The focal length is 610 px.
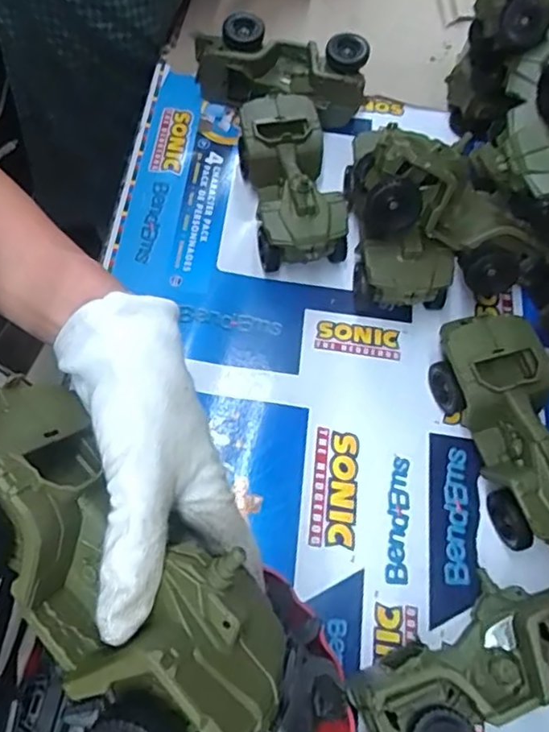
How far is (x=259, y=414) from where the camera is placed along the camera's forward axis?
54.7 centimetres

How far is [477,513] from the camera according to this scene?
21.23 inches

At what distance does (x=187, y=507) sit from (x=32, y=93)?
666mm

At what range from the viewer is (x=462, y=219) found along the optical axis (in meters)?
0.54

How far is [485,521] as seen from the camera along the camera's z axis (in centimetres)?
53.5

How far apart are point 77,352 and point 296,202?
12.17 inches

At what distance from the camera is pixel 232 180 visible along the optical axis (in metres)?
0.64

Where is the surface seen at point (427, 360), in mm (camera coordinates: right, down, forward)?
(139, -9, 581)

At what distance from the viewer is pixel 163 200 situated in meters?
0.61

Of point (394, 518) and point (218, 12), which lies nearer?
point (394, 518)

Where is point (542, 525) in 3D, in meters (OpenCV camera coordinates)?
(0.195, 0.113, 0.486)

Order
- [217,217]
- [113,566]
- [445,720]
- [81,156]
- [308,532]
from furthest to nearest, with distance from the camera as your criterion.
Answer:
[81,156] > [217,217] > [308,532] > [445,720] > [113,566]

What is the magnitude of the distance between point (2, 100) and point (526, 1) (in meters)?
0.62

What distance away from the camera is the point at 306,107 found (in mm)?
585

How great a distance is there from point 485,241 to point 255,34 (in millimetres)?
316

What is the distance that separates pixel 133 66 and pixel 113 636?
2.132 feet

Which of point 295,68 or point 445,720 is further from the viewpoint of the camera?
point 295,68

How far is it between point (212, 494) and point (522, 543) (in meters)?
0.31

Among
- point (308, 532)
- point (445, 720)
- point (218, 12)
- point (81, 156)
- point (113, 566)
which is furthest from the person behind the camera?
point (81, 156)

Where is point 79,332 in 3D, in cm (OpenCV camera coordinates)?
(-9.6, -1.7, 28.8)

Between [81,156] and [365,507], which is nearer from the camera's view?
[365,507]

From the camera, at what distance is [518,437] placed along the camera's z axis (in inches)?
20.32

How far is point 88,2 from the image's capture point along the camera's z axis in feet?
1.94
